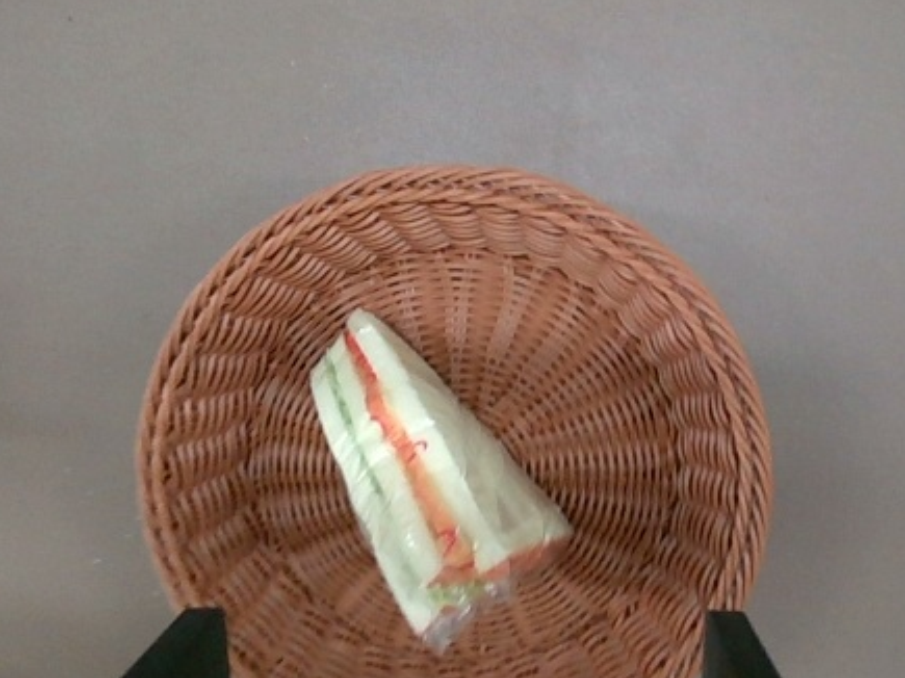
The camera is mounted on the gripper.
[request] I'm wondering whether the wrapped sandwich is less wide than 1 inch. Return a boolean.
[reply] false
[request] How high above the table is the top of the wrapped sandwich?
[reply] Its top is 5.1 inches up.
